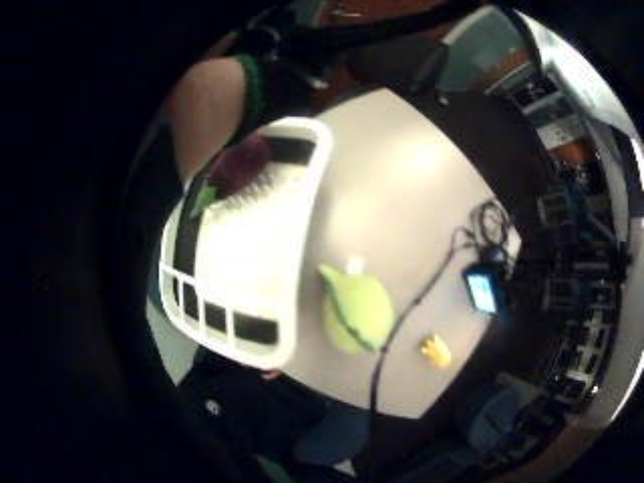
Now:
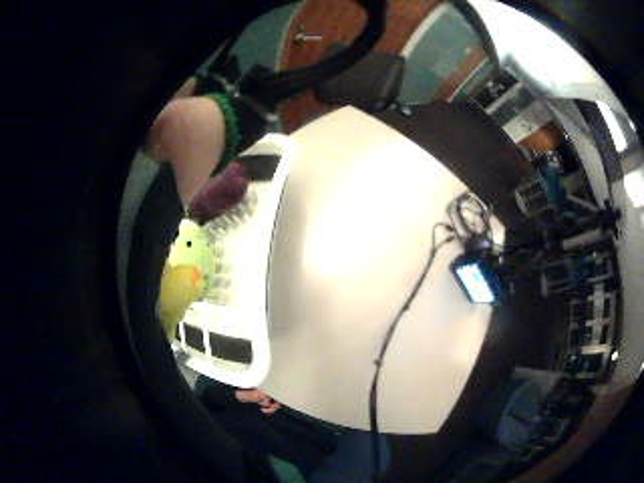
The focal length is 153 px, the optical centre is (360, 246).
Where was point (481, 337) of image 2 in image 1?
[476, 341]
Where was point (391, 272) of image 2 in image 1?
[410, 268]
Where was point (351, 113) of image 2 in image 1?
[385, 96]
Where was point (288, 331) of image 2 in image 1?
[306, 311]
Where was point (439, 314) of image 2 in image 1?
[444, 313]
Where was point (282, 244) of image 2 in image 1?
[309, 226]
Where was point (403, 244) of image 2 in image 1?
[425, 242]
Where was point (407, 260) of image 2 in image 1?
[426, 258]
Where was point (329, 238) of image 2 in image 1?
[357, 226]
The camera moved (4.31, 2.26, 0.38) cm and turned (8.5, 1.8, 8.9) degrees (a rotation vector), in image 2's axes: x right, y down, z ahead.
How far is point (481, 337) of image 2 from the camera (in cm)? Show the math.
In image 1: (476, 341)
Lens distortion: too large to triangulate
Estimated depth ≈ 30.3 cm
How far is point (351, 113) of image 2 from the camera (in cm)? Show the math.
In image 1: (385, 96)
Lens distortion: too large to triangulate
Estimated depth ≈ 41.0 cm
